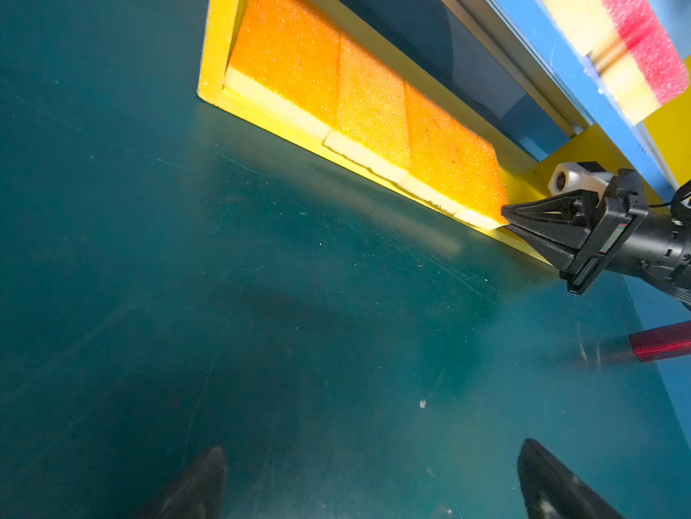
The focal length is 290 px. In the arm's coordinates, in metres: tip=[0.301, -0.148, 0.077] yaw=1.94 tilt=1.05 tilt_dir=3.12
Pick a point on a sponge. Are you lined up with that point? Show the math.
Sponge: pixel (281, 71)
Going straight down, the gripper lands at: (291, 448)
Error right in the picture ≈ -0.045 m
Error up in the picture ≈ 0.196 m
Picture right, in the arm's axes = (cos(yaw), sin(yaw)) = (cos(1.94), sin(1.94)) = (-0.361, 0.933)
Picture up, in the arm's axes = (-sin(yaw), cos(yaw)) = (-0.933, -0.361)
Move = error right × picture right + error up × picture up = -0.045 × (-0.361, 0.933) + 0.196 × (-0.933, -0.361) = (-0.167, -0.113) m
New position = tip + move = (0.301, -0.148) + (-0.167, -0.113) = (0.134, -0.261) m
Length of the move = √((-0.167)² + (-0.113)²) = 0.202 m
Lined up (within 0.02 m)? 0.202 ≥ 0.02, so no
